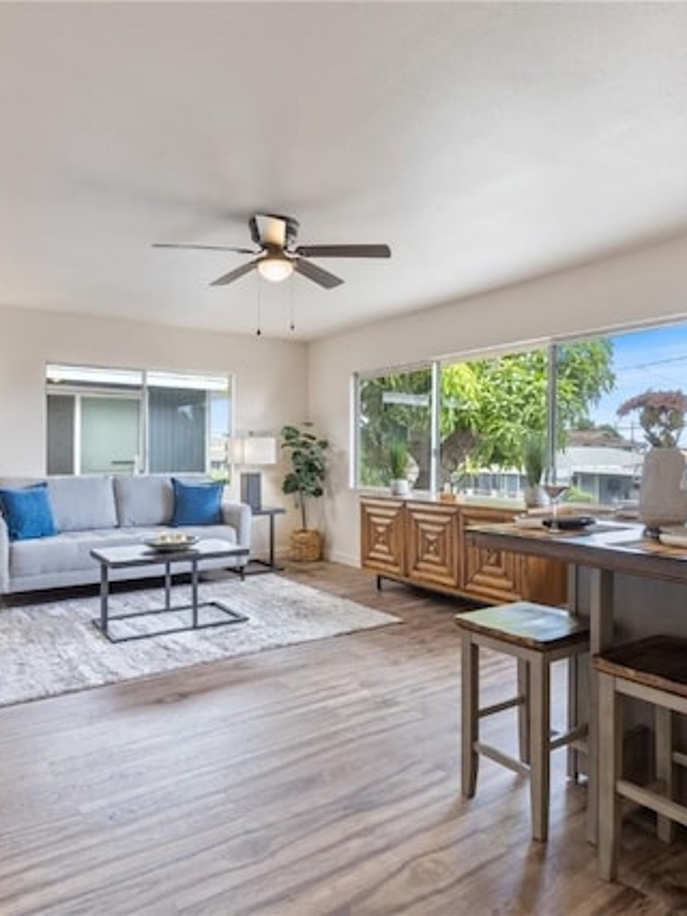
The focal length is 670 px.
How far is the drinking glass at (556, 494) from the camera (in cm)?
262.5
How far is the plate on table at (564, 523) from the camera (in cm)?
236.9
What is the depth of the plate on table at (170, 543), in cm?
459.0
